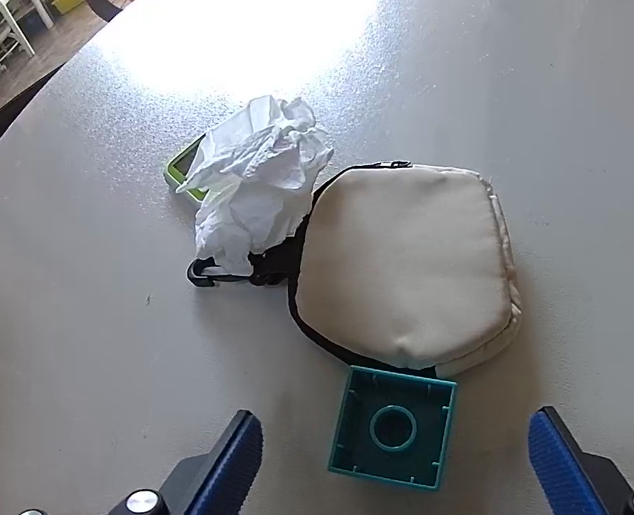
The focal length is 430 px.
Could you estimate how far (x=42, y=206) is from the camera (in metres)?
0.238

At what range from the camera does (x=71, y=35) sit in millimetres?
1665

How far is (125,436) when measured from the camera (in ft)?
0.489

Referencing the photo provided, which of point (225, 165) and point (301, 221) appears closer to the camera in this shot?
point (225, 165)

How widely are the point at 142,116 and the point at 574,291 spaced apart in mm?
261

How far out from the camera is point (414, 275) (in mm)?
137

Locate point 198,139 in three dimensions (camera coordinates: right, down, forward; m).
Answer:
(-0.063, -0.062, 0.211)

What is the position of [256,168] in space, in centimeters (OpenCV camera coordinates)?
(-1.7, -2.4, 11.3)

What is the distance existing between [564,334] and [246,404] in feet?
0.382

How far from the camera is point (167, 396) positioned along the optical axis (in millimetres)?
154

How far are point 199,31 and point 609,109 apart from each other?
0.958 feet

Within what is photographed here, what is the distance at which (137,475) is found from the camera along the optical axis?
14.0 centimetres

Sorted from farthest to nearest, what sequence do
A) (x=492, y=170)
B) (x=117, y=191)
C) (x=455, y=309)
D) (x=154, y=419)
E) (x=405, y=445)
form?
(x=117, y=191) → (x=492, y=170) → (x=154, y=419) → (x=455, y=309) → (x=405, y=445)

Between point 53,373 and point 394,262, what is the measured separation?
0.165 metres

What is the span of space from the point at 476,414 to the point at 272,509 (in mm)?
75

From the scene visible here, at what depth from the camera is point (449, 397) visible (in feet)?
0.362

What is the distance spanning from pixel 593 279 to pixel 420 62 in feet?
0.499

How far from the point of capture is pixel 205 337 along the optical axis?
16.2 centimetres

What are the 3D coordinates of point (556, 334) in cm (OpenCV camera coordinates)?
(8.3, 2.6, 13.1)

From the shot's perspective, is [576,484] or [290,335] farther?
[290,335]

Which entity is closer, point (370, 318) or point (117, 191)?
point (370, 318)

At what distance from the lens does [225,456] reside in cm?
9.1

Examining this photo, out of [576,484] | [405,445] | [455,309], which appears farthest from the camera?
[455,309]
